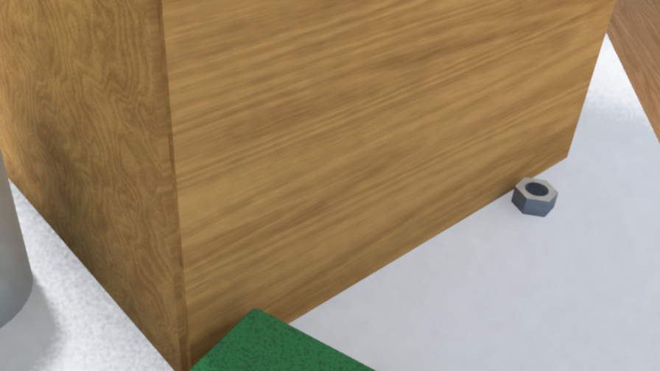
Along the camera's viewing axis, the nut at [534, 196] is 48 cm out.
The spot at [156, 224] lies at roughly 31 cm from the camera.
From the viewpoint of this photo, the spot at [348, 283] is 41 cm away.
